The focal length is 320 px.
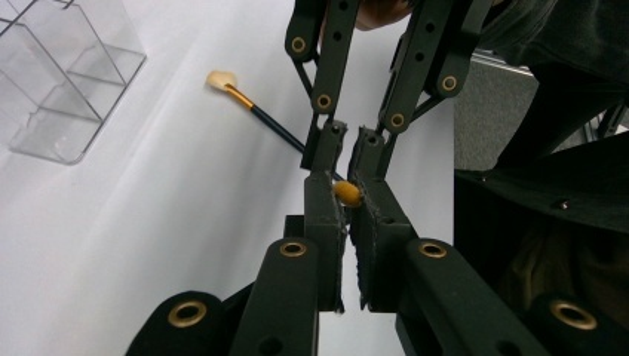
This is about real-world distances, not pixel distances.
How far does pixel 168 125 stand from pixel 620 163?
430 mm

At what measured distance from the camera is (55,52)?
21.0 cm

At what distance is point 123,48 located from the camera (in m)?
0.27

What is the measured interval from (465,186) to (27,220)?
0.44 m

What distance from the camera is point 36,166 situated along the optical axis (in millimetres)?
248

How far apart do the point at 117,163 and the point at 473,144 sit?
1008 mm

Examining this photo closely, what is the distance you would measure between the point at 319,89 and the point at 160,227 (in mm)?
175

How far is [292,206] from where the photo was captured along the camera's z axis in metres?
0.25

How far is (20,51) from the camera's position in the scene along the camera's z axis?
0.614 feet

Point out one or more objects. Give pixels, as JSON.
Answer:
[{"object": "clear plastic organizer", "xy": [60, 82]}]

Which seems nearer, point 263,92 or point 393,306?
point 393,306

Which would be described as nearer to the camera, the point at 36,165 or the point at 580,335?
the point at 580,335

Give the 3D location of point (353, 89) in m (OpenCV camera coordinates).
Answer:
(0.038, -0.086, 0.313)

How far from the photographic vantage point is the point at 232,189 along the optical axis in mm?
256

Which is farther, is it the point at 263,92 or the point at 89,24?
the point at 263,92

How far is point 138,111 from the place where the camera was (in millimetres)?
279

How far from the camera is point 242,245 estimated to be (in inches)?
9.35

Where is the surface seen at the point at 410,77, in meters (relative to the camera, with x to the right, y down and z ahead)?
(0.036, -0.038, 0.121)
